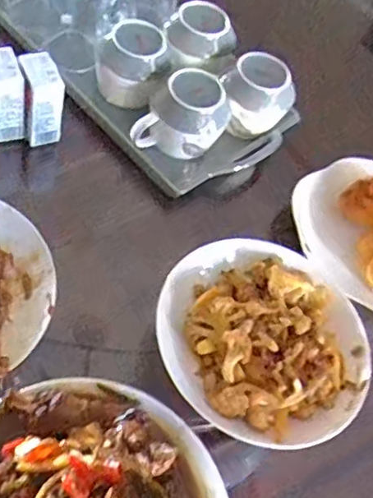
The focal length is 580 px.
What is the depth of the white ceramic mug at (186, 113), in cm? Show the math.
Edge pixels: (214, 74), (162, 153)
Actual span ≈ 10.4 cm
Apparent span = √((214 - 162)² + (153 - 74)²) = 95 px
Distance from the camera = focal length · actual span / apparent span = 580 · 10.4 / 95 = 63.5 cm
